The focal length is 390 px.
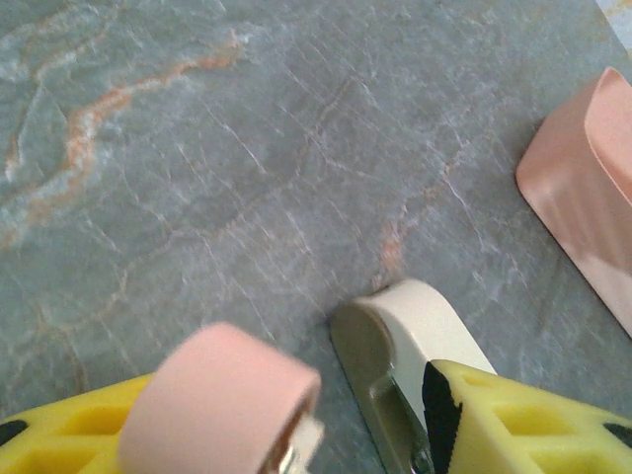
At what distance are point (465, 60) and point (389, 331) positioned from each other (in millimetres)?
217

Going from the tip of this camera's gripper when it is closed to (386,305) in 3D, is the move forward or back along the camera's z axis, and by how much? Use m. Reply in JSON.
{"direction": "forward", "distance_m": 0.018}

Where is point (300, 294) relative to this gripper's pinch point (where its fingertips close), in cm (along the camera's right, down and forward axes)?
(-0.5, -1.6, 3.5)

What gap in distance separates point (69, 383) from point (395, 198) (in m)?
0.133

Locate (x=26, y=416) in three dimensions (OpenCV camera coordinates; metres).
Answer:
(-0.050, 0.031, 0.067)

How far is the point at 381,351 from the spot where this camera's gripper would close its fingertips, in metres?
0.025

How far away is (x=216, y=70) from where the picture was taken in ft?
0.469

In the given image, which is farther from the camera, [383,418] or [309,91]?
[309,91]

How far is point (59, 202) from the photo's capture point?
0.332 feet

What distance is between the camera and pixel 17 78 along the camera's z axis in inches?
4.18

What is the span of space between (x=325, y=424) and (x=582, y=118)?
8.07 inches

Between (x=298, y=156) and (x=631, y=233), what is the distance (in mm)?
178

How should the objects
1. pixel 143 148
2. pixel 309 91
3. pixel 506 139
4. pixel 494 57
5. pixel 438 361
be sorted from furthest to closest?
pixel 494 57 → pixel 506 139 → pixel 309 91 → pixel 143 148 → pixel 438 361

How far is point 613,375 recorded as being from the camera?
21.3 cm

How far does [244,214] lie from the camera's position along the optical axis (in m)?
0.129

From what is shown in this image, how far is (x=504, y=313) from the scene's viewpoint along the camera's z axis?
0.596 feet

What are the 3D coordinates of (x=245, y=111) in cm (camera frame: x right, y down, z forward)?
(-2.4, -4.7, 14.3)

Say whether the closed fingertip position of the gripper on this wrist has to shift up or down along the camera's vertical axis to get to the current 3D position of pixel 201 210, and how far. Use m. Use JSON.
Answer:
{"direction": "up", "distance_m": 0.043}

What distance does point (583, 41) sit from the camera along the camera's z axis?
0.412m

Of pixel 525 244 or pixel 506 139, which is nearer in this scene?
pixel 525 244

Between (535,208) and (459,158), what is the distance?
61 millimetres

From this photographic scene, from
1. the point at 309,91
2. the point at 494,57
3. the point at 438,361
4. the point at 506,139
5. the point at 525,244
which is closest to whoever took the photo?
the point at 438,361

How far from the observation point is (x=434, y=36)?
9.51 inches

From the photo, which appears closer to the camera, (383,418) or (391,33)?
(383,418)

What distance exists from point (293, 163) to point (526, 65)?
0.857 feet

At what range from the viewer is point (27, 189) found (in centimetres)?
9.8

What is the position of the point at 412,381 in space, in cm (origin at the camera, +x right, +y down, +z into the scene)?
(2.8, 3.9, 10.6)
